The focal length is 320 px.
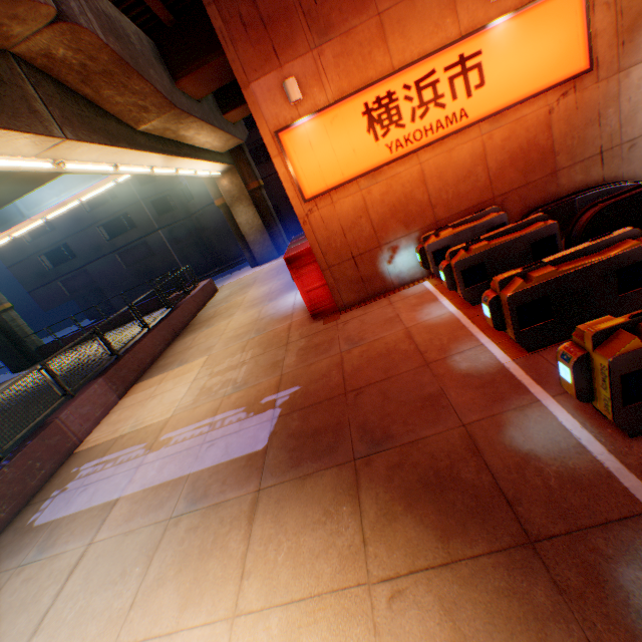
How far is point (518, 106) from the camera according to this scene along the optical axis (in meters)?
7.29

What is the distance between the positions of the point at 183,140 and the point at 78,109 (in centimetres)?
565

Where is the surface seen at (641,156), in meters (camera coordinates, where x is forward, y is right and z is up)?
(7.71, 7.69, 3.94)

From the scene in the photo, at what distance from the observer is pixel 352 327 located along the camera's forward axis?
8.04m

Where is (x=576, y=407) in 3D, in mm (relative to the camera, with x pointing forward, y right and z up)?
(3770, 2998, -1019)

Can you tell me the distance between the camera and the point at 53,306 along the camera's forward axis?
35.4 metres

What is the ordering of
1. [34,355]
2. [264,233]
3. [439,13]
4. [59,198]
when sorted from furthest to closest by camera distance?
[34,355] → [264,233] → [59,198] → [439,13]

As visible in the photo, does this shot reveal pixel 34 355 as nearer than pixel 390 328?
No

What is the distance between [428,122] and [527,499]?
7445mm

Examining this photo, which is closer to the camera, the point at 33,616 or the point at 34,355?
the point at 33,616

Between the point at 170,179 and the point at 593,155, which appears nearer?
the point at 593,155

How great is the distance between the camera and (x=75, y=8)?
6102 millimetres

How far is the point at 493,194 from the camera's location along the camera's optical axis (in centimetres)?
802

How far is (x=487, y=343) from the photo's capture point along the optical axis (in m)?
5.41

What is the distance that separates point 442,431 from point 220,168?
18590 millimetres

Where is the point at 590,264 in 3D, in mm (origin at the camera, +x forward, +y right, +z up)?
(4301, 3609, 759)

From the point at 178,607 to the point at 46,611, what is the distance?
7.55 ft

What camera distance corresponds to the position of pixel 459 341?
5766 mm

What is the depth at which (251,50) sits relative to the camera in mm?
6852

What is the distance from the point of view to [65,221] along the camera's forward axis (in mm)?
31797

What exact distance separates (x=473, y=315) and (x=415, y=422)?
285 cm

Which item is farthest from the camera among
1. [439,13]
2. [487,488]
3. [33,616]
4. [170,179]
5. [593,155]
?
[170,179]

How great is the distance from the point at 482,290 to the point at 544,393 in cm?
284
